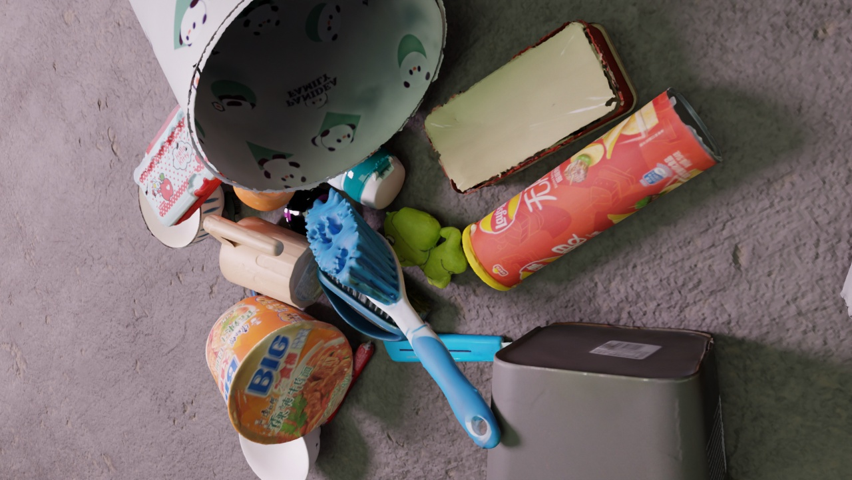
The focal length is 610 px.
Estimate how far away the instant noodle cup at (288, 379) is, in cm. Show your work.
Opposite edges: (265, 296), (265, 444)
Actual size parallel to the image plane ≈ 17.1 cm
Size in the image = 444 − 296 = 148 px
Depth = focal length × actual size / size in the image = 610 × 17.1 / 148 = 70.5 cm
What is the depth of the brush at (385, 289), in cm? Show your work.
Opposite edges: (306, 216), (499, 430)
Actual size parallel to the image plane ≈ 25.8 cm
Size in the image = √((499 − 306)² + (430 − 216)²) = 288 px
Depth = focal length × actual size / size in the image = 610 × 25.8 / 288 = 54.6 cm
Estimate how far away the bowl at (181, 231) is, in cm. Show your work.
Opposite edges: (138, 202), (224, 202)
Actual size parallel to the image plane ≈ 11.1 cm
Size in the image = 224 − 138 = 86 px
Depth = focal length × actual size / size in the image = 610 × 11.1 / 86 = 78.7 cm
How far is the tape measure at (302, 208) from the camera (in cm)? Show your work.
Opposite edges: (325, 184), (296, 232)
Actual size parallel to the image plane ≈ 6.3 cm
Size in the image = √((325 − 296)² + (232 − 184)²) = 56 px
Depth = focal length × actual size / size in the image = 610 × 6.3 / 56 = 68.6 cm
